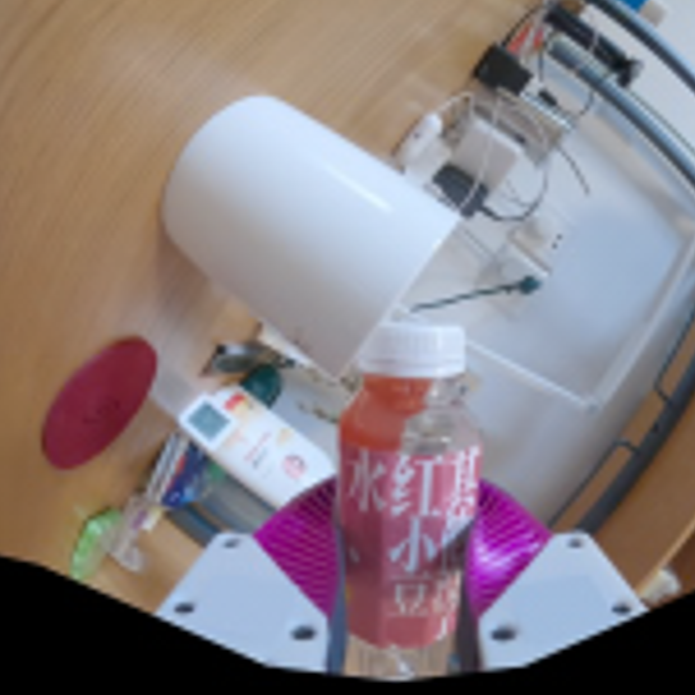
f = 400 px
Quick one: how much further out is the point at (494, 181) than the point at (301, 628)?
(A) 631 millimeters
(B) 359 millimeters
B
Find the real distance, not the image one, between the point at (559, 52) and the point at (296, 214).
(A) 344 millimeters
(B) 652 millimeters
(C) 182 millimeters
B
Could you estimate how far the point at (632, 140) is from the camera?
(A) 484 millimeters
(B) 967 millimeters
A
